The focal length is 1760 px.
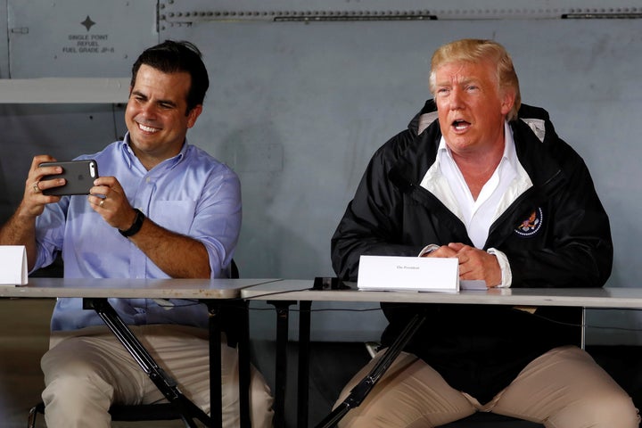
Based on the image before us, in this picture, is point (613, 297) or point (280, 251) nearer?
point (613, 297)

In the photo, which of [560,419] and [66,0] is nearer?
[560,419]

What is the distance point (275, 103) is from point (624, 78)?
186 centimetres

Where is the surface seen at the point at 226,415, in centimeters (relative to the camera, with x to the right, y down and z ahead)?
(-31, 66, 576)

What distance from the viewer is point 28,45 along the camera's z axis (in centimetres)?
989

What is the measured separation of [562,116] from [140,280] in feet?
13.5

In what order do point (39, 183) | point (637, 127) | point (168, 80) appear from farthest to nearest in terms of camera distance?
point (637, 127), point (168, 80), point (39, 183)

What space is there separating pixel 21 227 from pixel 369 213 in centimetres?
122

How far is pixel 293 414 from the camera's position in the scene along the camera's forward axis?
358 inches

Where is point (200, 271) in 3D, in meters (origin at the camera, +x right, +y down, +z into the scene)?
(-0.42, 0.20, 6.18)

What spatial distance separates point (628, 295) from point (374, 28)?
188 inches

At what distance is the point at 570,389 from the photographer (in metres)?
5.19

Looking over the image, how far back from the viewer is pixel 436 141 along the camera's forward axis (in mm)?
6430

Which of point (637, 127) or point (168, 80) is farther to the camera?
point (637, 127)

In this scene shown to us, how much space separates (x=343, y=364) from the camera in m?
9.62

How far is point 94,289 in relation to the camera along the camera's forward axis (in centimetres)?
477

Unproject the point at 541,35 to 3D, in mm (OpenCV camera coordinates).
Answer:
(1155, -936, 9211)

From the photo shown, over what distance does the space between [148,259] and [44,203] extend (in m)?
0.69

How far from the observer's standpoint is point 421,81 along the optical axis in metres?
9.39

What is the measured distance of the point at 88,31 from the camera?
9812 millimetres

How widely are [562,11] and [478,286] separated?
13.9 ft

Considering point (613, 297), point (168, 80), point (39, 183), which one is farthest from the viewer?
point (168, 80)

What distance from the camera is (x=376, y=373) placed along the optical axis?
5.16 meters
